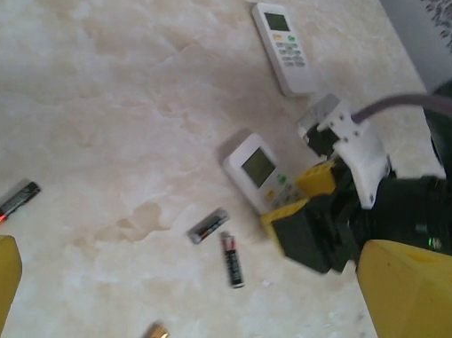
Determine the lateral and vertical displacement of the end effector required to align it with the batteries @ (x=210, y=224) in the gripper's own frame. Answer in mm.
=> Shift 18 millimetres to the right and 136 millimetres down.
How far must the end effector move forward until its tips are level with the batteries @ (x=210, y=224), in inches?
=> Around 6.5 inches to go.
